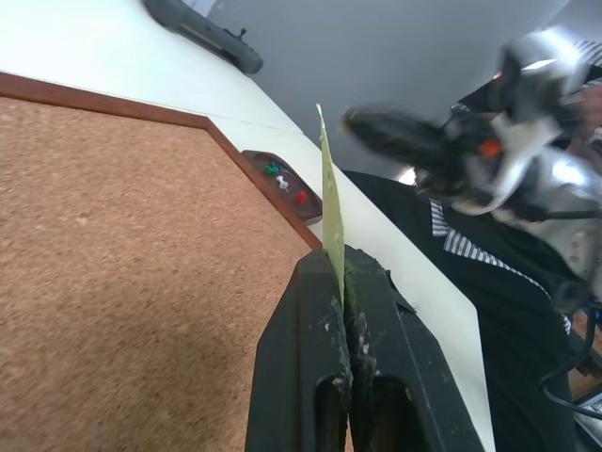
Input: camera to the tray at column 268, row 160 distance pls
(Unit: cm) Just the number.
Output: 37.4
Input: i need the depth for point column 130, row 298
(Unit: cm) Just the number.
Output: 14.2
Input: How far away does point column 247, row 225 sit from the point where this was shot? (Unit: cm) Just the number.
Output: 24.6
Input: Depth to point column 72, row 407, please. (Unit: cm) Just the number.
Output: 10.3
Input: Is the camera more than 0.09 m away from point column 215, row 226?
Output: yes
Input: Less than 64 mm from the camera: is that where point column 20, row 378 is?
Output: no
